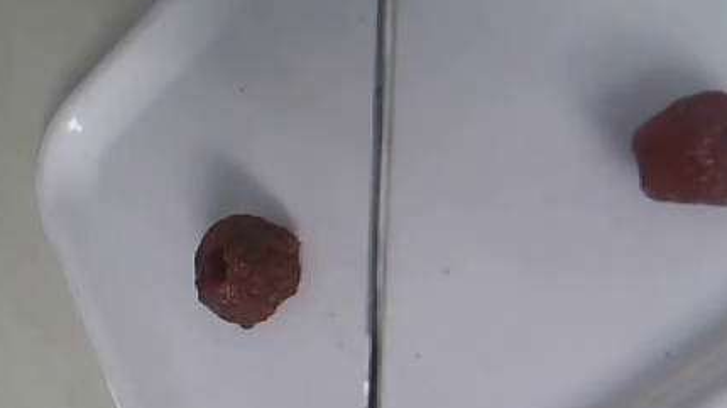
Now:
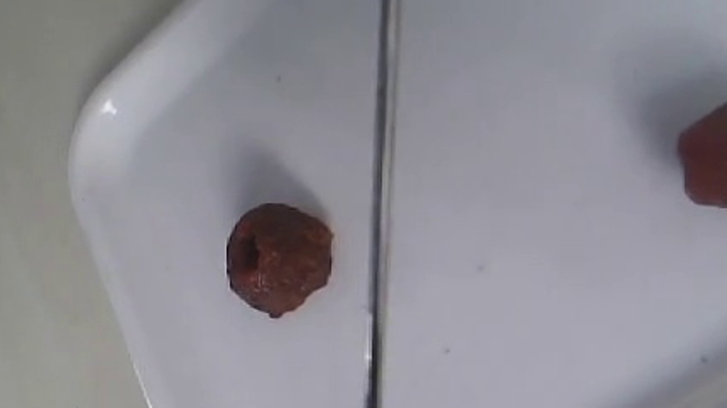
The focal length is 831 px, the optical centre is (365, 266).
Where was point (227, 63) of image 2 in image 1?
[191, 75]
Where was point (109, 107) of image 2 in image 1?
[74, 124]
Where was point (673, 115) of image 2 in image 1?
[630, 114]
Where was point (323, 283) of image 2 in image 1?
[293, 292]
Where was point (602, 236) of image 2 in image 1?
[565, 235]
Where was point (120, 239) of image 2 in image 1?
[91, 255]
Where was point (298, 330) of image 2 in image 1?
[269, 341]
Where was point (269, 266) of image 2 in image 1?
[237, 277]
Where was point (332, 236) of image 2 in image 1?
[300, 244]
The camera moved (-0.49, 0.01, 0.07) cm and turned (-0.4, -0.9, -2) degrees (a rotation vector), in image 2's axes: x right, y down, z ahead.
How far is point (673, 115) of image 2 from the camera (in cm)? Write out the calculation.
Same point in image 1: (630, 114)
Lens distortion: small
Without the rotation = (630, 114) rotated by (0.4, 0.9, 2) degrees = (650, 117)
Parallax in x = 650 − 673 = -23 px
Pixels from centre = 650 − 365 = 285 px
Depth = (focal length × move right − pixels from centre × move ahead) / parallax = (831 × (-0.49) − 285 × 0.07) / (-23) = (-407.19 − 19.95) / (-23) = -427.14 / (-23) = 18.6 cm
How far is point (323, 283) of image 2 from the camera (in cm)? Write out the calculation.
Same point in image 1: (293, 292)
Lens distortion: small
Without the rotation = (293, 292) rotated by (0.4, 0.9, 2) degrees = (305, 284)
Parallax in x = 305 − 323 = -18 px
Pixels from centre = 305 − 365 = -60 px
Depth = (focal length × move right − pixels from centre × move ahead) / parallax = (831 × (-0.49) − (-60) × 0.07) / (-18) = (-407.19 − (-4.2)) / (-18) = -402.99 / (-18) = 22.4 cm
